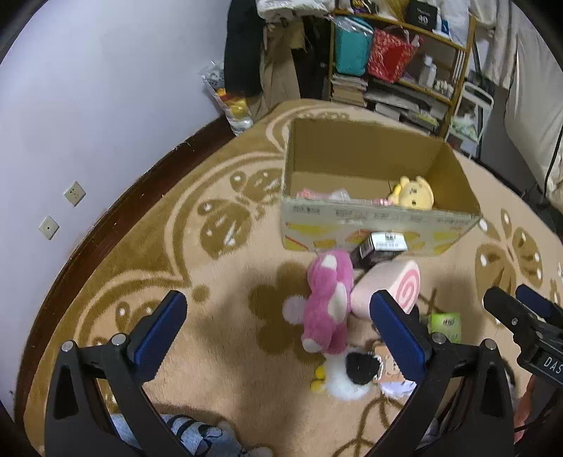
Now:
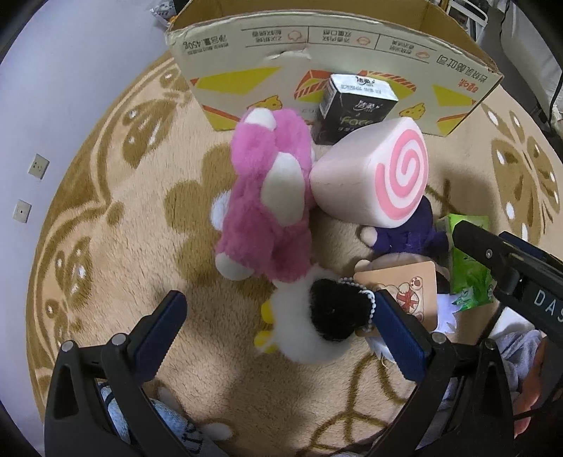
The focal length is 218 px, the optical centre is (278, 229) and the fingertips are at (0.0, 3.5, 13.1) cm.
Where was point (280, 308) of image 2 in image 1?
[330, 368]
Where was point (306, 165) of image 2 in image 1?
[349, 289]
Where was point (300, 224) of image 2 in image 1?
[343, 323]
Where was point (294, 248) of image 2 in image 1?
[339, 336]
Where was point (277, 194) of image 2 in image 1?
[335, 307]
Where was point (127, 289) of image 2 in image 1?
[210, 351]
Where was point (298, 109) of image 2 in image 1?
[346, 249]
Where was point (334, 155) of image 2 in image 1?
[366, 285]
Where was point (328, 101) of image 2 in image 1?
[366, 249]
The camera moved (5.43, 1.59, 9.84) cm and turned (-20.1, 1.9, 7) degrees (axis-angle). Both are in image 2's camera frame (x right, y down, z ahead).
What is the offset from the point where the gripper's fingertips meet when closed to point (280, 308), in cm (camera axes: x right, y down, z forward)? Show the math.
Match in image 1: (330, 368)
Lens distortion: too large to triangulate
Depth by eye ≈ 11.0 cm
Right of the camera ≈ 0.1 cm
Down from the camera ≈ 4.2 cm
Offset = (right, down, depth) - fingertips = (0.1, 4.2, 11.0) - (0.0, 3.5, 13.1) = (0.1, 0.7, -2.1) cm
Would the fingertips close on that exact spot? yes
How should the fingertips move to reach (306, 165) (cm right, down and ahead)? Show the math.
Match in image 1: (349, 289)
Lens distortion: too large to triangulate
Depth by eye ≈ 13.0 cm
Right of the camera ≈ 1.7 cm
Down from the camera ≈ -4.0 cm
Offset = (right, down, depth) - fingertips = (1.7, -4.0, 13.0) - (0.0, 3.5, 13.1) = (1.7, -7.5, -0.1) cm
Would the fingertips close on that exact spot? no
